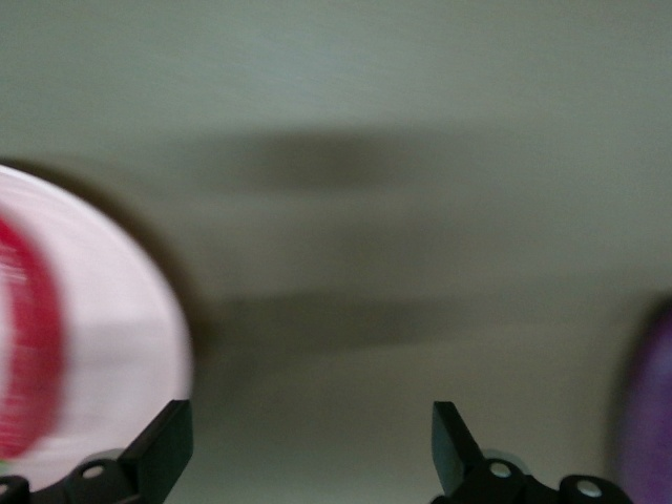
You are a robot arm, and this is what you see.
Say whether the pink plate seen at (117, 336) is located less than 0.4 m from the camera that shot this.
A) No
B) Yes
B
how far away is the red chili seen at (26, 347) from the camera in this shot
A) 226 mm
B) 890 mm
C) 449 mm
A
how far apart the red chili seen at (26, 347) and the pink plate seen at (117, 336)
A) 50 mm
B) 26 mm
A
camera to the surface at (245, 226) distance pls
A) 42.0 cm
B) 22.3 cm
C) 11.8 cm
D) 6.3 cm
B
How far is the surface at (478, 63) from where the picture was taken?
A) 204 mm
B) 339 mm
A
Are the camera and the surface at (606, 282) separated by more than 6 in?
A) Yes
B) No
A
